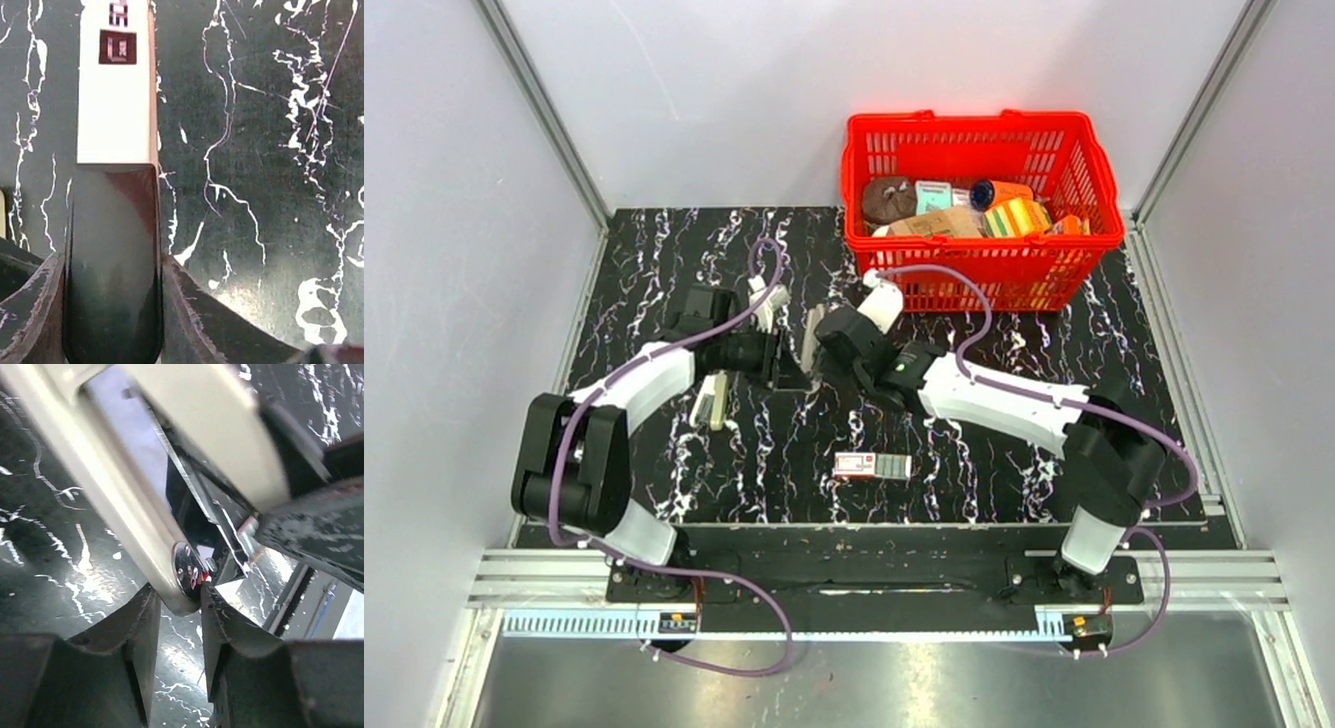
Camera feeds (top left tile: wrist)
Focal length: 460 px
the dark label located at [118, 48] breadth (mm): 13
